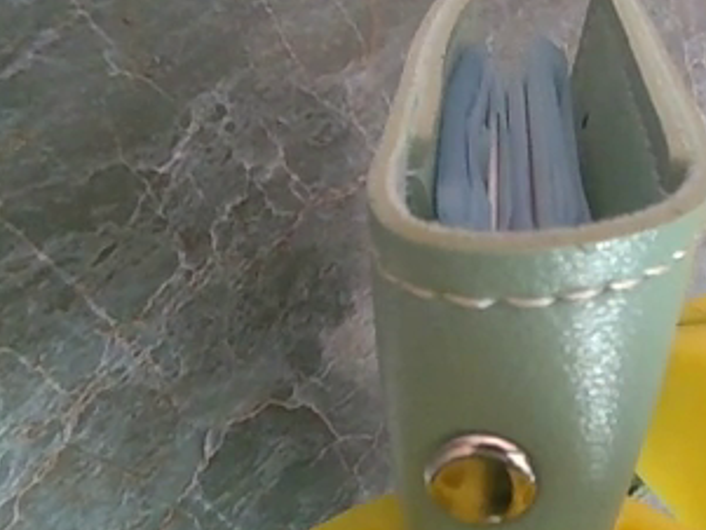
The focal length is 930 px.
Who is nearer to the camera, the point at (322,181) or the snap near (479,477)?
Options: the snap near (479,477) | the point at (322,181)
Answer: the snap near (479,477)
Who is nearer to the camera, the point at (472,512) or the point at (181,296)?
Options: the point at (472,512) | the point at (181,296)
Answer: the point at (472,512)
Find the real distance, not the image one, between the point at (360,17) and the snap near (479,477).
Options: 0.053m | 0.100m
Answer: 0.100m
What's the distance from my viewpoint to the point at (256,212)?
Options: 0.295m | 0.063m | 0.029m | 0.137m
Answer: 0.137m
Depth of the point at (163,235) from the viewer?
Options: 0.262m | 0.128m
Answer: 0.128m
